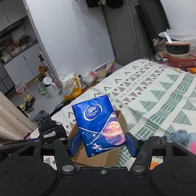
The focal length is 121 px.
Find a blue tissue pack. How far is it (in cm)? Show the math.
Position in the image: (98, 127)
Opposite edges: (90, 99), (107, 150)
Apparent size = √((107 − 90)² + (150 − 99)²) = 54 px
Actual size ≈ 6.2 cm
Depth = focal length × actual size / apparent size = 121 × 6.2 / 54 = 13.9 cm
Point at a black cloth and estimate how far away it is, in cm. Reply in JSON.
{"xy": [48, 126], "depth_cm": 19.4}
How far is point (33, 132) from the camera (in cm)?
55.2
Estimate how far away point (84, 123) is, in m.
0.131
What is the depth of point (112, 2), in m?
0.977
